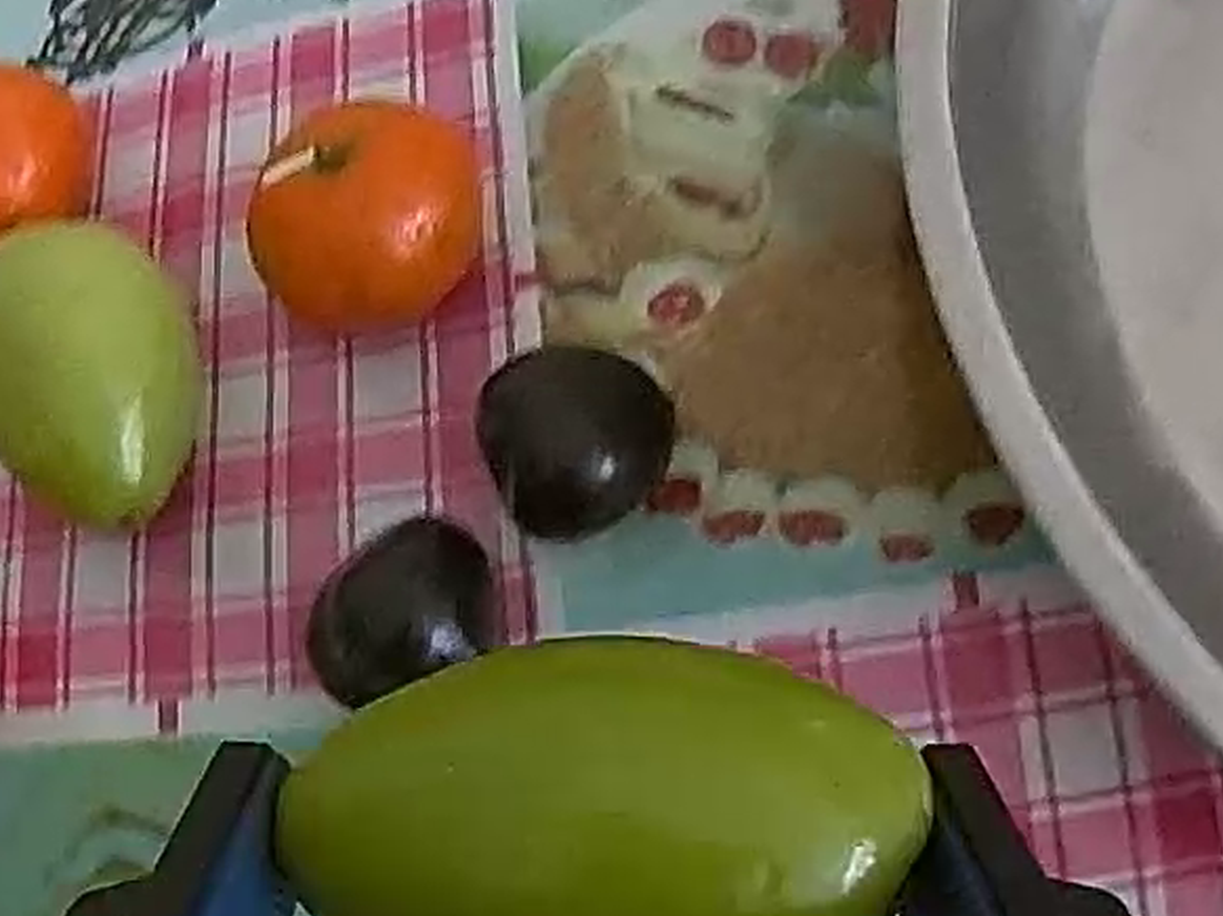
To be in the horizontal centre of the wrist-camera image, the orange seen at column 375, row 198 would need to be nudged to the right.
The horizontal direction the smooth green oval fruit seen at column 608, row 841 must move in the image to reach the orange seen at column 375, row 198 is left.
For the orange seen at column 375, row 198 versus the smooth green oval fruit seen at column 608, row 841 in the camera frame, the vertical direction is up.
